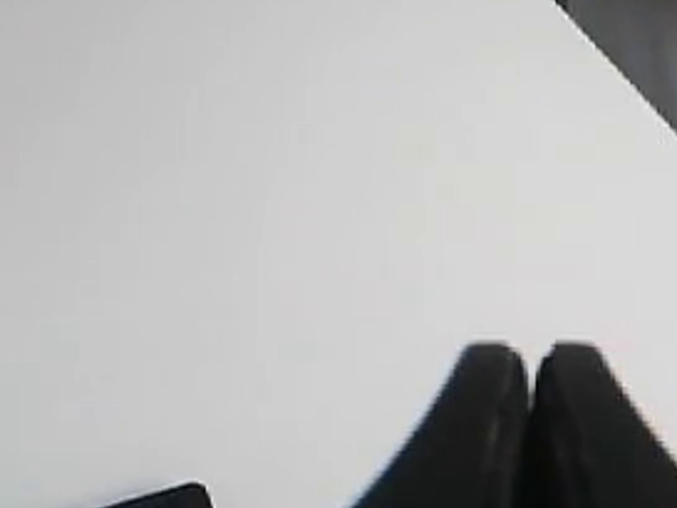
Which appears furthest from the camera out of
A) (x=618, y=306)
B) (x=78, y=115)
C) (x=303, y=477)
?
(x=78, y=115)

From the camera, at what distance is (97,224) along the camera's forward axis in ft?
2.120

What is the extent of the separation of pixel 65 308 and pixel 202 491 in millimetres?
141

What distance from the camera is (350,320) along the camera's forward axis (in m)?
0.603

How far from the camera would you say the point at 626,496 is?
3.33 inches

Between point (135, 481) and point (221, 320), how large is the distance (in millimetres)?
97

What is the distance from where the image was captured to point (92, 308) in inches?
23.66

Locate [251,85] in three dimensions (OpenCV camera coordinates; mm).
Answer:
(-52, -102, 749)

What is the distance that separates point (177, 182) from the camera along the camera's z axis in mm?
676

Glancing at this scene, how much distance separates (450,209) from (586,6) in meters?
1.076

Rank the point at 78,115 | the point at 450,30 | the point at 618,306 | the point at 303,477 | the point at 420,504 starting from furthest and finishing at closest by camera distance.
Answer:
the point at 450,30 > the point at 78,115 > the point at 618,306 > the point at 303,477 > the point at 420,504

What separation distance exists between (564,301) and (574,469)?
543mm

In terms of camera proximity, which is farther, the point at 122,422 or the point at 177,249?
the point at 177,249

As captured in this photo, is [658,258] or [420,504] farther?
[658,258]

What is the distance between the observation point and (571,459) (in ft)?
0.298

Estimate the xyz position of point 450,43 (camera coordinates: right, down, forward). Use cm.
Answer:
(7.3, -14.0, 80.3)

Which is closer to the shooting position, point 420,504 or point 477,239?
point 420,504

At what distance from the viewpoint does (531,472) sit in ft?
0.323

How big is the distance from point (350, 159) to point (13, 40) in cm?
22.5

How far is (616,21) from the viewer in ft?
5.270

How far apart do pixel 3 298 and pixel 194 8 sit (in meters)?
0.284

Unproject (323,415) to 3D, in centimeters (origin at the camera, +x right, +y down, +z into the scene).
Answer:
(-0.6, 7.1, 55.9)

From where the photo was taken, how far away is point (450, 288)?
2.053 feet
